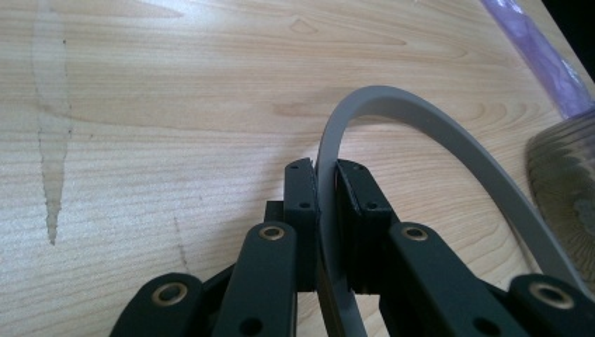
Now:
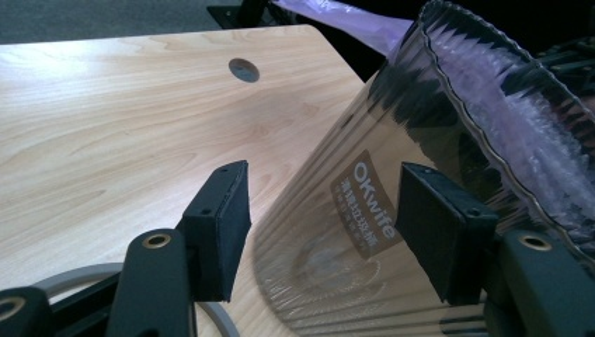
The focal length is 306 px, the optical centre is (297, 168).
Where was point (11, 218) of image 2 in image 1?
[343, 26]
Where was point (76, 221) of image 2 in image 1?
[388, 57]
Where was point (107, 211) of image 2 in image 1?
[410, 62]
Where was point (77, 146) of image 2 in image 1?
out of view
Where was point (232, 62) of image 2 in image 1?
out of view
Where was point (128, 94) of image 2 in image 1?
out of view
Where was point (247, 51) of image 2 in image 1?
out of view
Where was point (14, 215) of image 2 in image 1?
[344, 24]
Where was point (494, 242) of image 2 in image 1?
on the gripper
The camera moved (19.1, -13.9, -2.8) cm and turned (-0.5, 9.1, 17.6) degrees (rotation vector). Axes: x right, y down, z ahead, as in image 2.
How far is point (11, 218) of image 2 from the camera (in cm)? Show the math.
Same point in image 1: (343, 26)
Lens distortion: small
Corrected for the turn = (343, 26) rotated by (0.5, -9.1, -17.6) degrees = (249, 23)
Shift in x = 249 - 11 = 238 px
Pixels from centre = 249 - 297 = -48 px
Depth = (focal length * move right - pixels from centre * move ahead) / shift = (306 * 19.1 - (-48) * (-2.8)) / 238 = (5844.6 - 134.4) / 238 = 5710.2 / 238 = 24.0 cm
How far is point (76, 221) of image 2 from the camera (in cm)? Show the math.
Same point in image 1: (388, 57)
Lens distortion: small
Corrected for the turn = (388, 57) rotated by (0.5, -9.1, -17.6) degrees = (301, 42)
Shift in x = 301 - 76 = 225 px
Pixels from centre = 301 - 297 = 4 px
Depth = (focal length * move right - pixels from centre * move ahead) / shift = (306 * 19.1 - 4 * (-2.8)) / 225 = (5844.6 - (-11.2)) / 225 = 5855.8 / 225 = 26.0 cm
